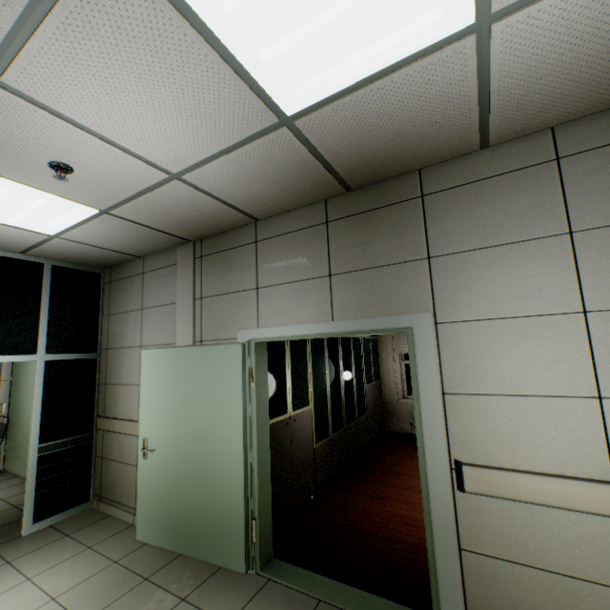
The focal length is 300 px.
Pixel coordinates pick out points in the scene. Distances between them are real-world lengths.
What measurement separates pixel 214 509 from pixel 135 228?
289 centimetres

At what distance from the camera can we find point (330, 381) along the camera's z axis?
191 inches

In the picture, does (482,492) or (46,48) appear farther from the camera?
(482,492)

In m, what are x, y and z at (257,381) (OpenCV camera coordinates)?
(-0.46, 0.75, 3.00)

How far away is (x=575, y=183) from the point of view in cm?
187

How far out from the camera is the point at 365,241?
2.53 metres

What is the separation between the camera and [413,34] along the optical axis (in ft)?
4.33

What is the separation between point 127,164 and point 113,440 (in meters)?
3.64

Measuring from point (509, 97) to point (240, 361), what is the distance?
2753mm

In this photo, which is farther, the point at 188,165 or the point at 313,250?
the point at 313,250

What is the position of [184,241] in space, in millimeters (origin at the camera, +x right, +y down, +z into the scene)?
(-1422, -748, 3598)

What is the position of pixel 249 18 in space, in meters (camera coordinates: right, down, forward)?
(-0.22, -1.15, 1.22)

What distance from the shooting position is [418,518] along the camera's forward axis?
3.49 metres

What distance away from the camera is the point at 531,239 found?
196 cm

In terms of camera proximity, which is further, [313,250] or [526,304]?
[313,250]

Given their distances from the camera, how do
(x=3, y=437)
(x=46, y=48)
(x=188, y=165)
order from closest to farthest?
(x=46, y=48) < (x=188, y=165) < (x=3, y=437)

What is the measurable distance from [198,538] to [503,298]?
134 inches

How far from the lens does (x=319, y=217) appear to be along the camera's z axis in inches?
110

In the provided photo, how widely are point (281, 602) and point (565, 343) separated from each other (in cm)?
280

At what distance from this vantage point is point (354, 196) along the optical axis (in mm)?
2629

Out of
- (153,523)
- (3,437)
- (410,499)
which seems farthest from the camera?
(3,437)

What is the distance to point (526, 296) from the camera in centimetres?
194

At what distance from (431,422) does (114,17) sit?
8.87 feet
